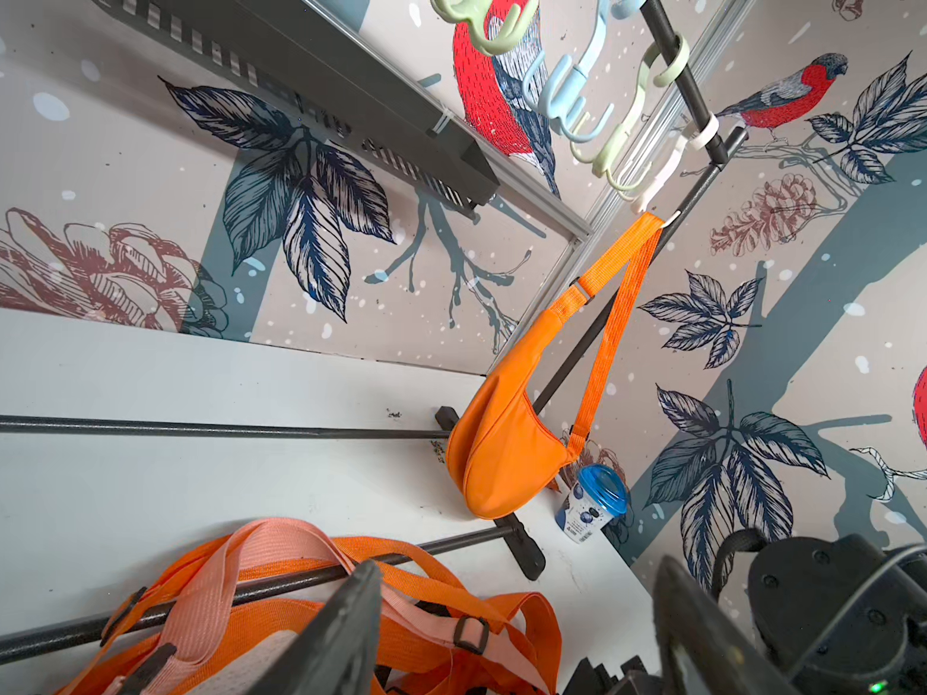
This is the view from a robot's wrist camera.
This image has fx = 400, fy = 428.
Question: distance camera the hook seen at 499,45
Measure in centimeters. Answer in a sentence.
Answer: I'd say 25.9cm.

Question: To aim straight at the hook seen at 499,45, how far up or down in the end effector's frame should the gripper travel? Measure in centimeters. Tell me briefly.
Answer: 13.5cm up.

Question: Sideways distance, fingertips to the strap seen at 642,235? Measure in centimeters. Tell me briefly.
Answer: 14.9cm right to line up with the strap seen at 642,235.

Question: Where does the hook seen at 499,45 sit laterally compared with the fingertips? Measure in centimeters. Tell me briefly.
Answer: About 0.9cm left, I think.

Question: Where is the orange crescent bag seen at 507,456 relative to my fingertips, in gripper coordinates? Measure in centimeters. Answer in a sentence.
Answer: The hand-frame displacement from the fingertips to the orange crescent bag seen at 507,456 is 0.8cm left, 24.2cm down and 31.7cm forward.

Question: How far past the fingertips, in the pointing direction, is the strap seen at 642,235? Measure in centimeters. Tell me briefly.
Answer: 41.0cm forward.

